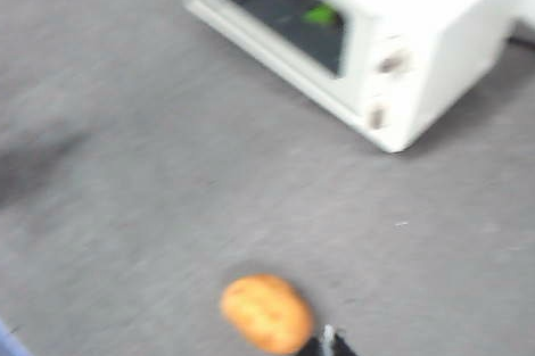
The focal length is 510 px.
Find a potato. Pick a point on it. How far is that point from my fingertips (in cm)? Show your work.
Where the fingertips would meet: pixel (327, 348), depth ≈ 13.4 cm
Potato: pixel (264, 313), depth ≈ 47.0 cm
Forward = object depth - fingertip depth = 47.0 - 13.4 = 33.6 cm
Right of the fingertips ≈ -5.8 cm
Down from the fingertips ≈ 3.3 cm
Straight-line distance = √(forward² + right² + down²) = √(33.6² + (-5.8)² + 3.3²) = 34.3 cm
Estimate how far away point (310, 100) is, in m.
0.663
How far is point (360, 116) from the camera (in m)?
0.599
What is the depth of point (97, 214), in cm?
55.9
